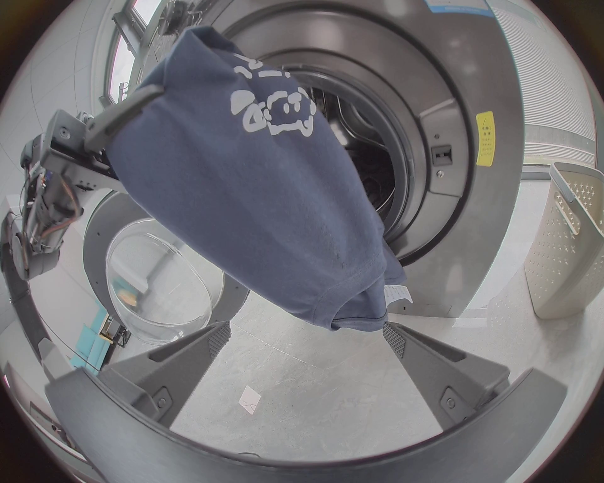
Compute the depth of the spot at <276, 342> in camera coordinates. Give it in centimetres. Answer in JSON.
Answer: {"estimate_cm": 57.1}
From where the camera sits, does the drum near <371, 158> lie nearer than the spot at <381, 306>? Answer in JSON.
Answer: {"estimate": false}
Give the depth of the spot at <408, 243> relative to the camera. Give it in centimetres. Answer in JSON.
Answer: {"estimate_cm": 22.9}
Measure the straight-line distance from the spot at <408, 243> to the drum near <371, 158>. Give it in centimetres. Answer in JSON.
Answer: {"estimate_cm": 28.1}
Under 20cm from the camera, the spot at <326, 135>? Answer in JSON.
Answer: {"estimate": true}
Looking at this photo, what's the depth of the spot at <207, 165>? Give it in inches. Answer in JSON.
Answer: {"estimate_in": 3.3}
